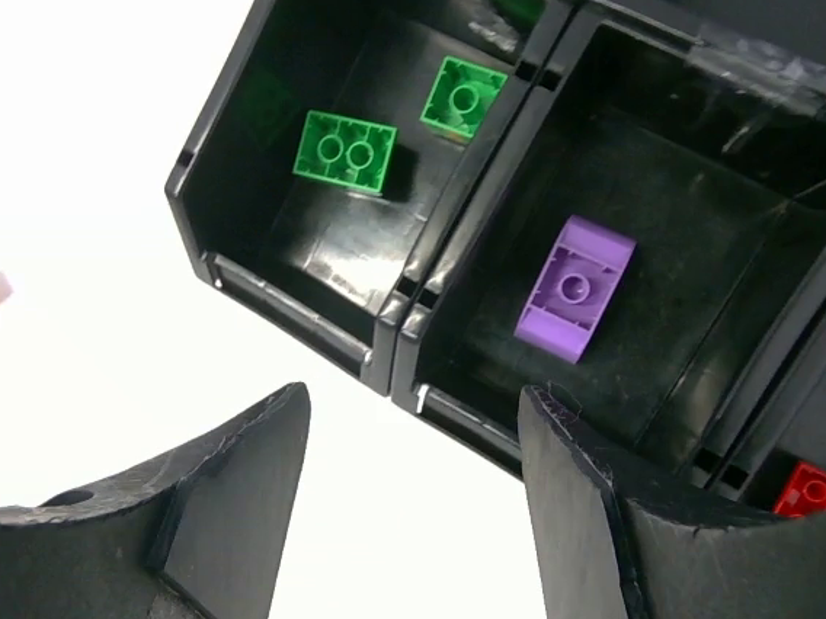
If the purple lego @ <580, 276> were moved slightly leftward in the frame, would it get farther from the green lego @ <343, 150> in the image?
no
After flipping this image so left swaps with right, is the purple lego @ <580, 276> on the right or left?
left
If pixels are streamed from the bottom row upward, does the green lego @ <343, 150> arrive after the purple lego @ <580, 276>?
yes
If a horizontal line swept down the image from its top edge, which would it touch first, the green lego @ <343, 150> or the purple lego @ <580, 276>?
the green lego
